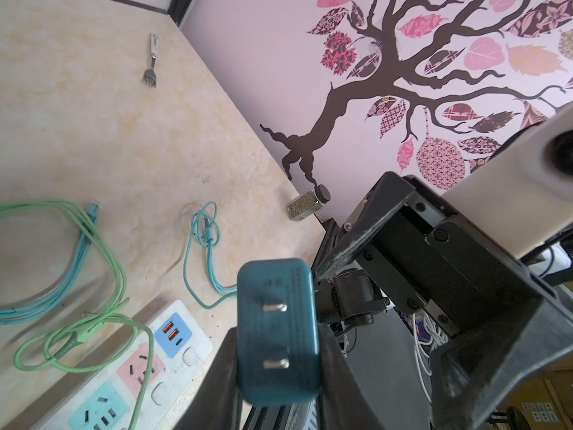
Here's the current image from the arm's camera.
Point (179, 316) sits 29.4 cm from the camera.
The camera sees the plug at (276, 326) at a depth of 8.0 cm.
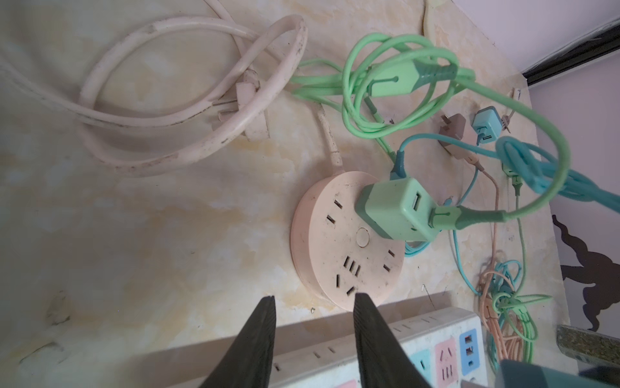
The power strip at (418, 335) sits 18.7 cm from the camera.
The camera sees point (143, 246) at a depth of 12.3 cm.
